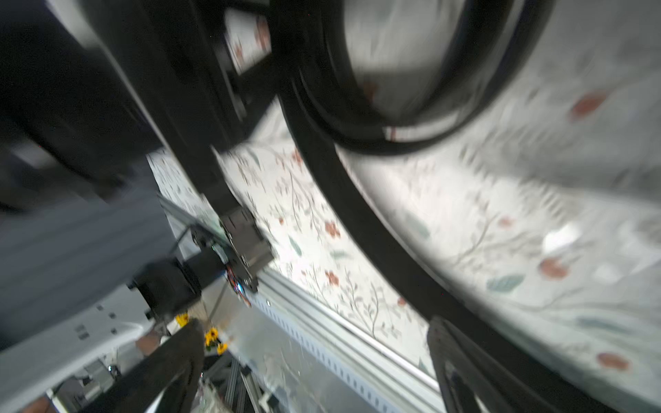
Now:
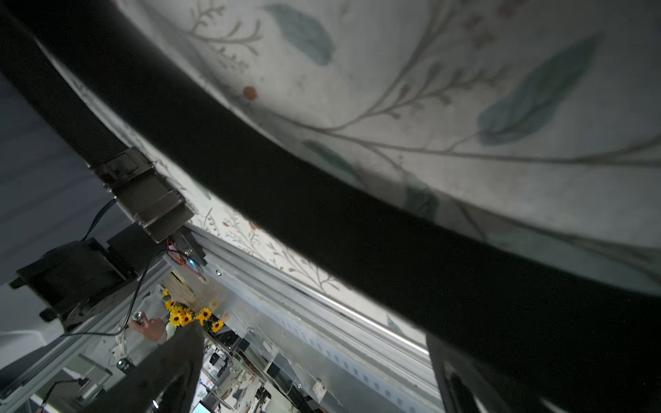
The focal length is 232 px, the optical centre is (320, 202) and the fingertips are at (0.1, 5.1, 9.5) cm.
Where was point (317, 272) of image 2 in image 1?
[374, 321]
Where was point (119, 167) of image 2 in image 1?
[236, 219]
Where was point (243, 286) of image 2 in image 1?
[288, 317]
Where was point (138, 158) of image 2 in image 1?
[247, 214]
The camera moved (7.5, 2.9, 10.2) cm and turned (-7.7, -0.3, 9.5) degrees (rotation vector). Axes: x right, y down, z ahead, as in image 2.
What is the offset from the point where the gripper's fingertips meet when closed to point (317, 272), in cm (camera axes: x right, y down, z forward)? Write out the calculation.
Match in image 1: (374, 321)
Lens distortion: small
Without the rotation = (374, 321) rotated by (7.7, 0.3, -9.5) degrees = (388, 274)
Shift in x = 388 - 317 = 71 px
Pixels from centre = 388 - 320 = 68 px
Depth = (focal length * move right - pixels from centre * move ahead) / shift = (232 * 7.5 - 68 * 10.2) / 71 = (1740 - 693.6) / 71 = 1046.4 / 71 = 14.7 cm
Right of the camera ≈ -0.2 cm
Down from the camera ≈ 4.2 cm
Offset = (right, down, depth) - fingertips = (-0.2, 4.2, 14.7) - (0.1, 5.1, 9.5) = (-0.3, -0.9, 5.2) cm
Would closing now pinch that exact spot? no
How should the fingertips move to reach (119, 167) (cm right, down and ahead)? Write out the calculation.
Match in image 1: (236, 219)
Lens distortion: small
Without the rotation = (236, 219) rotated by (7.7, 0.3, -9.5) degrees = (239, 201)
Shift in x = 239 - 119 = 120 px
Pixels from centre = 239 - 320 = -81 px
Depth = (focal length * move right - pixels from centre * move ahead) / shift = (232 * 7.5 - (-81) * 10.2) / 120 = (1740 - (-826.2)) / 120 = 2566.2 / 120 = 21.4 cm
Right of the camera ≈ -18.6 cm
Down from the camera ≈ -3.0 cm
Offset = (right, down, depth) - fingertips = (-18.6, -3.0, 21.4) - (0.1, 5.1, 9.5) = (-18.7, -8.1, 11.9) cm
Would closing now pinch that exact spot? no
